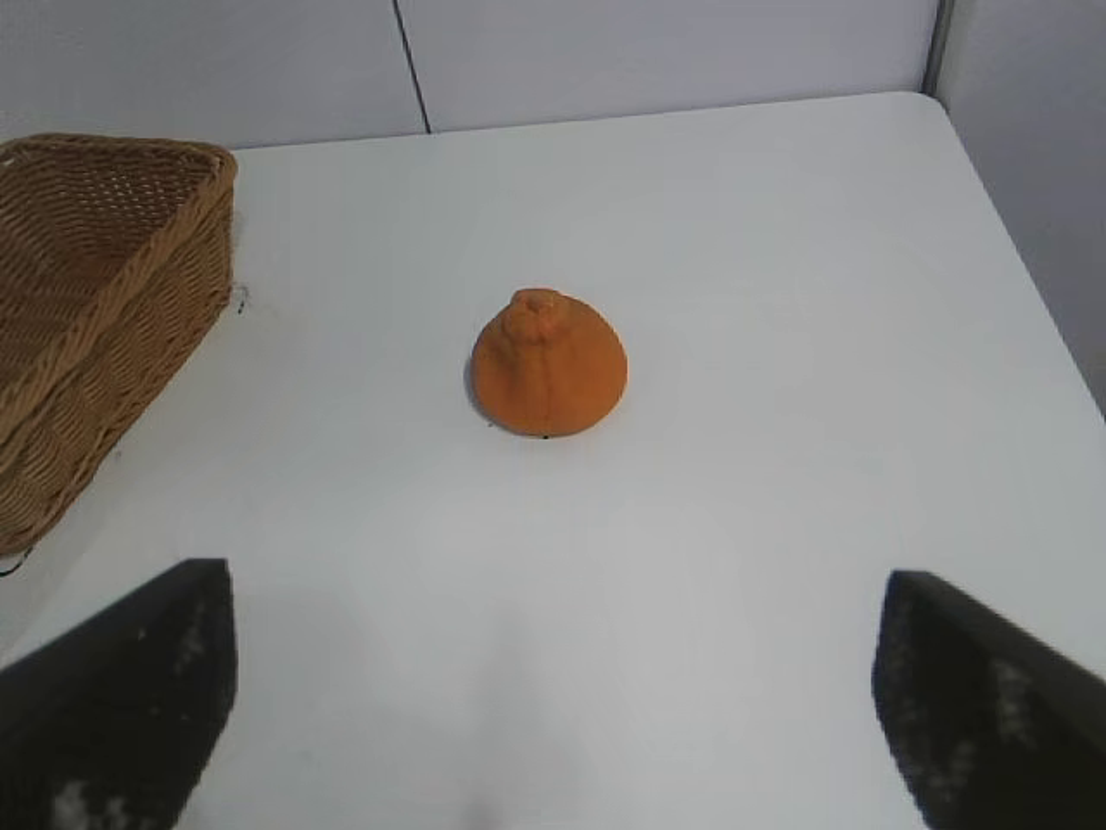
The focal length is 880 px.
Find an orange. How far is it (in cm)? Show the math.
Location: (548, 363)
Edges: (479, 333), (617, 402)
Apparent size = √((617 − 479)² + (402 − 333)²) = 154 px
Real size ≈ 9.2 cm
Depth = focal length × real size ÷ apparent size = 880 × 9.2 ÷ 154 = 52.6 cm
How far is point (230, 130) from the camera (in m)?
0.760
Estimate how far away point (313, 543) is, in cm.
48.1
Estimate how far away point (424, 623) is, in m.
0.442
